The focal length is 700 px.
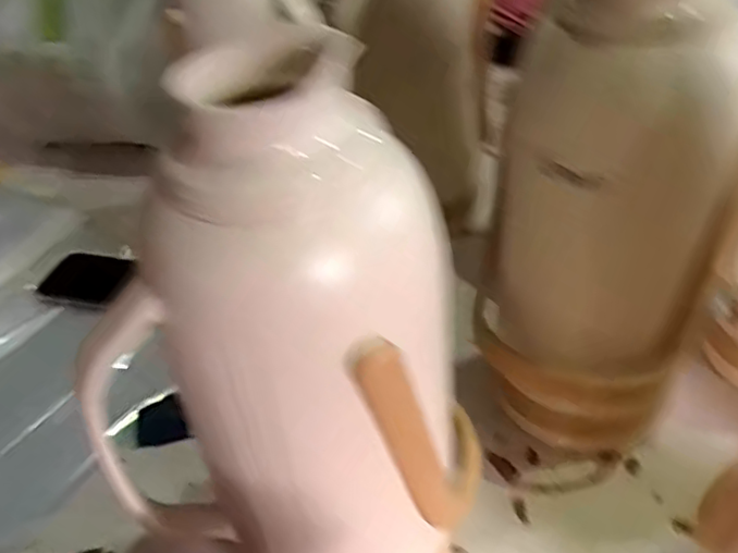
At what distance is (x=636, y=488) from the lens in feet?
1.846

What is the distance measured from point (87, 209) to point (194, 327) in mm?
677

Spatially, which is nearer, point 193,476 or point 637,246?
point 637,246

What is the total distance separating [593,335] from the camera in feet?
1.634

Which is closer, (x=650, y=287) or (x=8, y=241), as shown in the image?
(x=650, y=287)

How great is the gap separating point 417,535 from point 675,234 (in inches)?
10.03

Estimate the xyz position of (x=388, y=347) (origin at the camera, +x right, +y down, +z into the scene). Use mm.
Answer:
(8, 31, 308)

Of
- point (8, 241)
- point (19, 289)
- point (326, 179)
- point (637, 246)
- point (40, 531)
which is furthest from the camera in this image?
point (8, 241)

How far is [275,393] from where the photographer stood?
0.342 m

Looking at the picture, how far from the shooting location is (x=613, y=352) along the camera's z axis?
501 mm

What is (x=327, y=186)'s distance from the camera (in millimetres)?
309

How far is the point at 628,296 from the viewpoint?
485 millimetres

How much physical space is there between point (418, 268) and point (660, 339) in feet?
0.784

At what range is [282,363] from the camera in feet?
1.102

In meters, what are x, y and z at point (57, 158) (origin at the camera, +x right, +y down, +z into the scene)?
(-0.468, -0.176, 1.071)

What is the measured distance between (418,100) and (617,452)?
0.370 meters

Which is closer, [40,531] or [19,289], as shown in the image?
[40,531]

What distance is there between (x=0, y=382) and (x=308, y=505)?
497mm

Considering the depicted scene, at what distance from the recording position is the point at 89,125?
3.530 ft

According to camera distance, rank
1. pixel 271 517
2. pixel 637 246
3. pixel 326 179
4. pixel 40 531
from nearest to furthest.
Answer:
pixel 326 179, pixel 271 517, pixel 637 246, pixel 40 531

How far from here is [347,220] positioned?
0.319m

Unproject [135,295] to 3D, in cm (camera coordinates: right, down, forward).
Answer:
(-10.8, 0.9, 32.6)
